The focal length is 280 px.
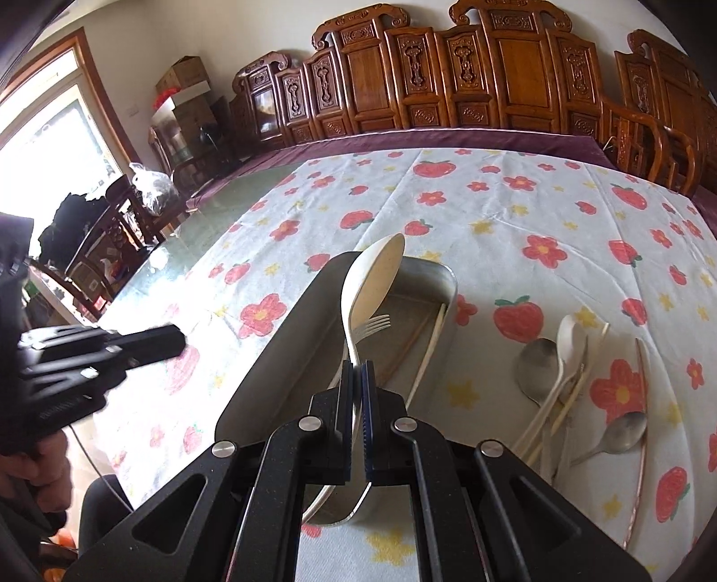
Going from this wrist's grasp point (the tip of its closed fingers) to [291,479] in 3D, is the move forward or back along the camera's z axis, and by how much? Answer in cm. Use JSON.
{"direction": "back", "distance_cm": 7.2}

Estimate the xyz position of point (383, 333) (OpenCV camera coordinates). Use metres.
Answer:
(0.025, 0.029, 0.251)

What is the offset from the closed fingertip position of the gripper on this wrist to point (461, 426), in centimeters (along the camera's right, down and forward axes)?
(7.6, 5.5, 4.9)

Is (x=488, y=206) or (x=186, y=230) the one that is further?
(x=186, y=230)

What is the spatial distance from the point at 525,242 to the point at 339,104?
1.286m

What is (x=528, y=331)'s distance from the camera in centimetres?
20.8

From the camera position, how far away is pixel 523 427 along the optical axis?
16.0cm

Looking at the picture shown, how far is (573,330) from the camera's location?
16.4cm

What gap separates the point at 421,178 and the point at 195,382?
460 mm

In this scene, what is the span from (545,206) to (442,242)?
17.7 centimetres

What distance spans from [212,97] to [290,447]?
89.65 inches

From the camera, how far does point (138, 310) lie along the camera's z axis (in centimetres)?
45.5

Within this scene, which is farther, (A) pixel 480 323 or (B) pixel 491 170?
(B) pixel 491 170

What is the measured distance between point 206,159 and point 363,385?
6.129 feet

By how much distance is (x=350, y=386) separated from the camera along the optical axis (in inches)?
4.05

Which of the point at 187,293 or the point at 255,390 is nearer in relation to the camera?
the point at 255,390

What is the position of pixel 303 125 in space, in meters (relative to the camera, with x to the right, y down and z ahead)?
(-0.295, -0.982, 1.288)

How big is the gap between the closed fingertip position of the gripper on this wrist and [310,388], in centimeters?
12.1

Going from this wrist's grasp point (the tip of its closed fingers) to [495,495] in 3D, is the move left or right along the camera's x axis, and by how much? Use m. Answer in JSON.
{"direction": "right", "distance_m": 0.032}

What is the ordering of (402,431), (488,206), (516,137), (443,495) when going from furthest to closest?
(516,137), (488,206), (402,431), (443,495)

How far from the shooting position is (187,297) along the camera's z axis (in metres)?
0.407

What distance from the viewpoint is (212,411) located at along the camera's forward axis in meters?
0.245

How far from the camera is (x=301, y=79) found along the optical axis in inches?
43.54

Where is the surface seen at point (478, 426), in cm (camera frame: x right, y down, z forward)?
(8.9, 9.1, 17.3)

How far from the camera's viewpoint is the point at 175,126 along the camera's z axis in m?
1.232

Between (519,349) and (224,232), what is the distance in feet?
1.874

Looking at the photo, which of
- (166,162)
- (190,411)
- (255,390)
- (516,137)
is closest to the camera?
(255,390)
